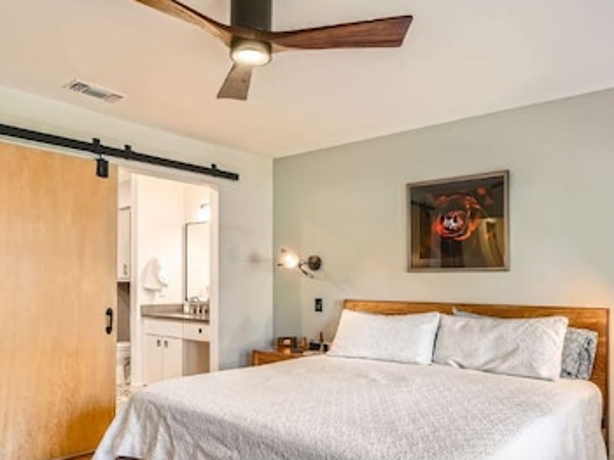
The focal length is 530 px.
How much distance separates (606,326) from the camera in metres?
3.13

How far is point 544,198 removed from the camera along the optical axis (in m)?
3.48

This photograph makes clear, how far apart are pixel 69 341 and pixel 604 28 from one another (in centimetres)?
361

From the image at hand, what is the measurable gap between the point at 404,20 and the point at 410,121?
2042mm

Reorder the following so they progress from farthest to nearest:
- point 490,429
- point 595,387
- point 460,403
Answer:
point 595,387, point 460,403, point 490,429

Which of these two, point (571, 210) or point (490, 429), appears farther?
point (571, 210)

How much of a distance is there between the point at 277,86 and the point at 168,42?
0.78 m

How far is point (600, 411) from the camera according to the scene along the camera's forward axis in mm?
2909

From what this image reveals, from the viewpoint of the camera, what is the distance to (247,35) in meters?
2.16

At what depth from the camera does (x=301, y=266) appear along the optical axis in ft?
15.6

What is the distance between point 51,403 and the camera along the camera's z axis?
11.2 feet

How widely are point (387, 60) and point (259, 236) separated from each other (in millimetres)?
2472

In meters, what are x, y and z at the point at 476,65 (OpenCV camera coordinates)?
(0.93, -0.89, 2.98)

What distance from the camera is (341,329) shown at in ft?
12.9

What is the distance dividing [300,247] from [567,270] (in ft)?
7.56

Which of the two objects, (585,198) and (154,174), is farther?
(154,174)

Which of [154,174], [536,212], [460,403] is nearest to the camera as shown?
[460,403]

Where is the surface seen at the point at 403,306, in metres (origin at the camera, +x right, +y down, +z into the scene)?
(0.75, 0.61, 4.04)

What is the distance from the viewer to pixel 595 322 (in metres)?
3.16

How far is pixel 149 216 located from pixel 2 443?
3243mm

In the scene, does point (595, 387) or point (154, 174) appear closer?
point (595, 387)

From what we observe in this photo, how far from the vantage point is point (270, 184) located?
517 centimetres

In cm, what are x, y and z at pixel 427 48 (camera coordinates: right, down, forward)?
(61, -91, 277)
